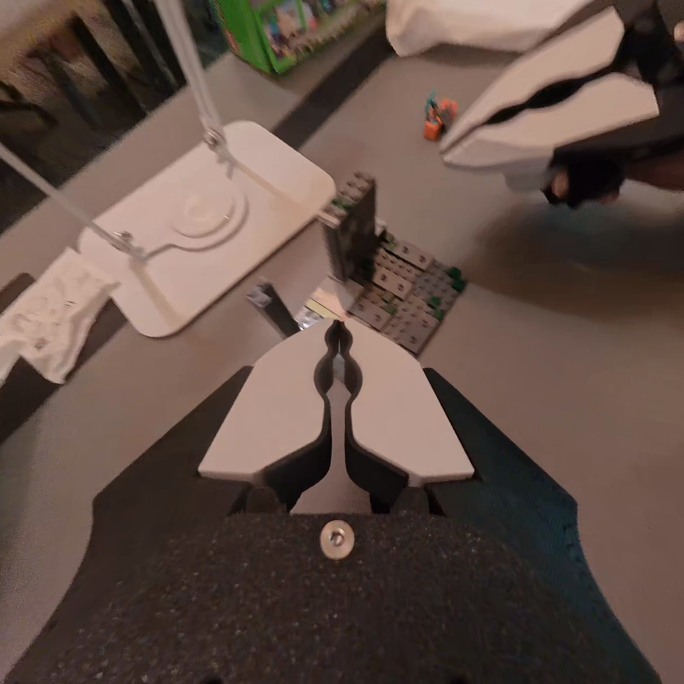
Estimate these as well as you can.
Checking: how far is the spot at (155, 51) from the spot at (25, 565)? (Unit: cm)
233.1 cm
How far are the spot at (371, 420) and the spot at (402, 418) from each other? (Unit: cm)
0.8 cm
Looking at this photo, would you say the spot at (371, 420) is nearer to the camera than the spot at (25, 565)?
yes
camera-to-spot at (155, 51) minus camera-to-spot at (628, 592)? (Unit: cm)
139.0 cm
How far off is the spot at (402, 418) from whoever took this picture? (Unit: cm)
7.7 cm
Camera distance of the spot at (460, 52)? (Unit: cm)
32.6 cm
